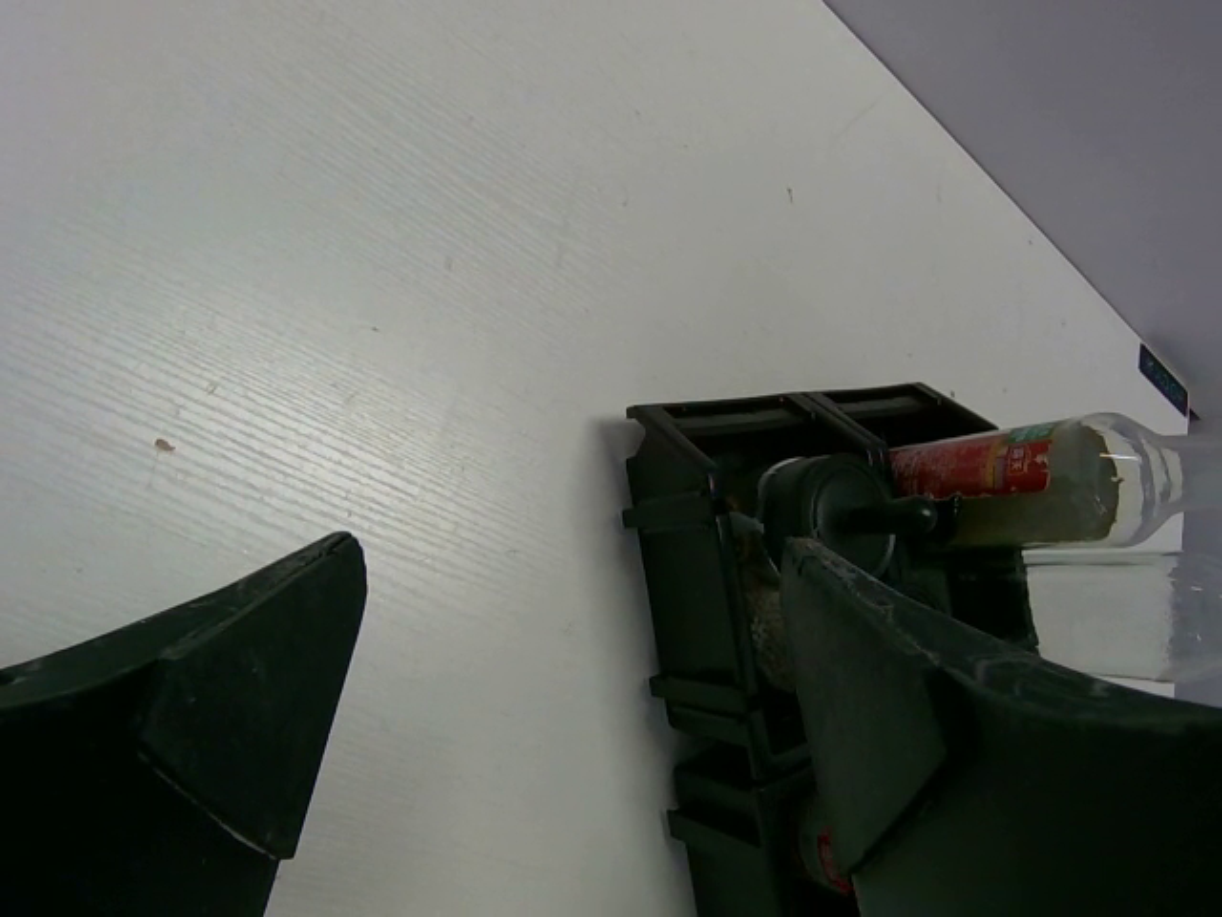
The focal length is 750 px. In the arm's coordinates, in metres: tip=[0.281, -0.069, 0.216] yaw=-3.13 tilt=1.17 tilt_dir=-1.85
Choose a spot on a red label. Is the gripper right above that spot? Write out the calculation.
Red label: pixel (995, 463)
Where the gripper would land: (317, 582)
Gap right in the image: about 0.284 m
Gap up in the image: about 0.059 m
Image right, in the arm's axes = (cos(yaw), sin(yaw)) = (cos(-3.13), sin(-3.13)) = (-1.000, -0.012)
Image up, in the arm's axes = (-sin(yaw), cos(yaw)) = (0.012, -1.000)
Move = gap right * image right + gap up * image up = 0.284 * (-1.000, -0.012) + 0.059 * (0.012, -1.000) = (-0.283, -0.062) m
Goal = tip + move = (0.281, -0.069) + (-0.283, -0.062) = (-0.002, -0.131) m
Length of the move = sqrt((-0.283)^2 + (-0.062)^2) = 0.290 m
Lined up (within 0.02 m)? 0.290 >= 0.02, so no
